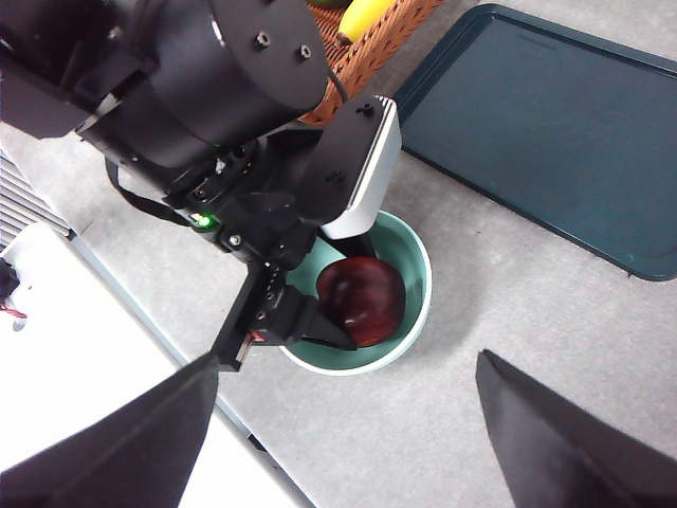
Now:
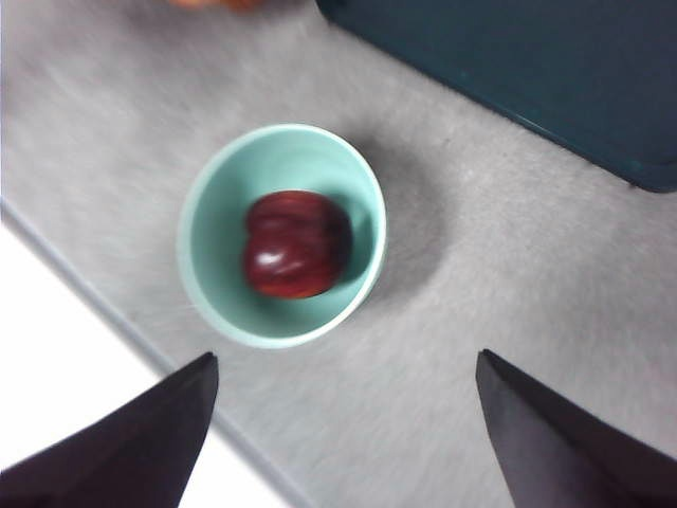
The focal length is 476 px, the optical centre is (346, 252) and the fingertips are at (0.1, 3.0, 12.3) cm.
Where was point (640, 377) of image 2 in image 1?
[642, 428]
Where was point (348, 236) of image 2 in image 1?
[400, 298]
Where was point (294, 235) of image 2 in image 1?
[360, 293]
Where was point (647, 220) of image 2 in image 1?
[643, 302]
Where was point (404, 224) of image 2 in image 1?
[442, 295]
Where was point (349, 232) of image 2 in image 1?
[401, 295]
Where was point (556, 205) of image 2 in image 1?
[568, 287]
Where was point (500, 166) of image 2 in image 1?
[522, 254]
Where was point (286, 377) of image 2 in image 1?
[334, 420]
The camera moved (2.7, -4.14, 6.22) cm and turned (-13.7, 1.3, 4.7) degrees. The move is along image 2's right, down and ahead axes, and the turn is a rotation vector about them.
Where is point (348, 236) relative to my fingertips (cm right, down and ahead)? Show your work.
Match in image 1: (400, 298)
Lens distortion: small
Corrected for the turn = (400, 298) rotated by (13.7, -1.3, -4.7) degrees = (388, 180)
Shift in y = 180 − 236 = -56 px
Pixels from centre = 180 − 252 = -72 px
Depth = (focal length × move down − pixels from centre × move ahead) ÷ shift = (476 × (-4.14) − (-72) × 6.22) ÷ (-56) = (-1970.64 − (-447.84)) ÷ (-56) = -1522.8 ÷ (-56) = 27.2 cm
Right of the camera = (x − centre x) × depth ÷ focal length = (348 − 346) × 27.2 ÷ 476 = 0.1 cm
Down from the camera = (y − centre y) × depth ÷ focal length = (236 − 252) × 27.2 ÷ 476 = -0.9 cm
From the fingertips = (right, down, depth) − fingertips = (0.1, -0.9, 27.2) − (0.1, 3.0, 12.3) = (0.0, -3.9, 14.9) cm
Between the fingers? no
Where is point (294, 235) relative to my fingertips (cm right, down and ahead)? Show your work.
Match in image 1: (360, 293)
Lens distortion: small
Corrected for the turn = (360, 293) rotated by (13.7, -1.3, -4.7) degrees = (348, 178)
Shift in y = 178 − 235 = -57 px
Pixels from centre = 178 − 252 = -74 px
Depth = (focal length × move down − pixels from centre × move ahead) ÷ shift = (476 × (-4.14) − (-74) × 6.22) ÷ (-57) = (-1970.64 − (-460.28)) ÷ (-57) = -1510.36 ÷ (-57) = 26.5 cm
Right of the camera = (x − centre x) × depth ÷ focal length = (294 − 346) × 26.5 ÷ 476 = -2.9 cm
Down from the camera = (y − centre y) × depth ÷ focal length = (235 − 252) × 26.5 ÷ 476 = -0.9 cm
From the fingertips = (right, down, depth) − fingertips = (-2.9, -0.9, 26.5) − (0.1, 3.0, 12.3) = (-3.0, -3.9, 14.2) cm
Between the fingers? no
